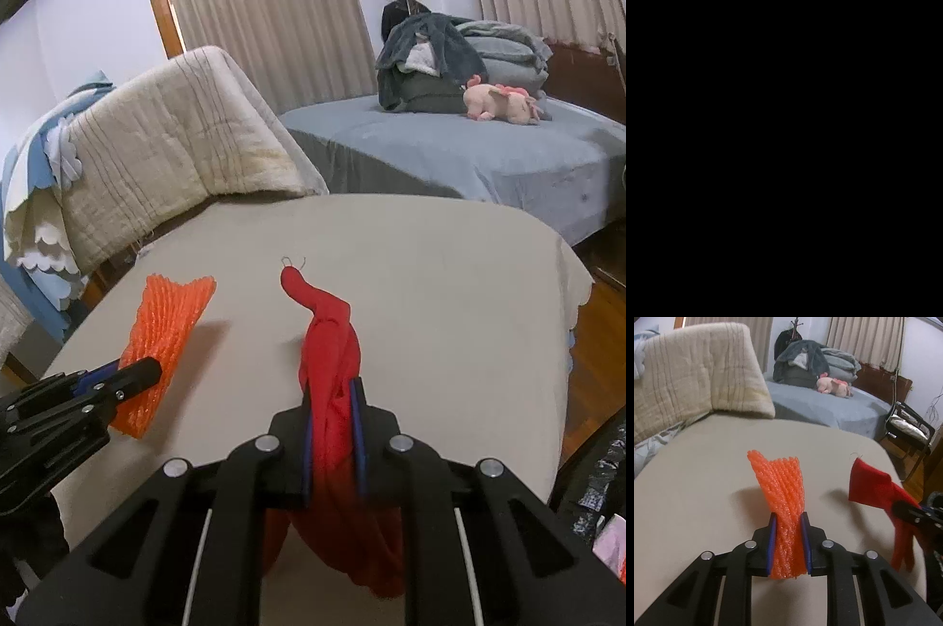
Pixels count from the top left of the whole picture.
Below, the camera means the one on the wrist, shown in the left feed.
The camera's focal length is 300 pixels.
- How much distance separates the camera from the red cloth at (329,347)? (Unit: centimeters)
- 12.1 centimeters
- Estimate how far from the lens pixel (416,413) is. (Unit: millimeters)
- 162 millimeters
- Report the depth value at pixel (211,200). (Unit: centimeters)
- 50.4 centimeters
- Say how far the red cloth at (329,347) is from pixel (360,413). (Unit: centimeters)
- 3.5 centimeters
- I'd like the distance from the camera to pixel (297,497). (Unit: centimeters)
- 6.3 centimeters
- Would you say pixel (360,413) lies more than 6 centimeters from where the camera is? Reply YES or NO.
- YES
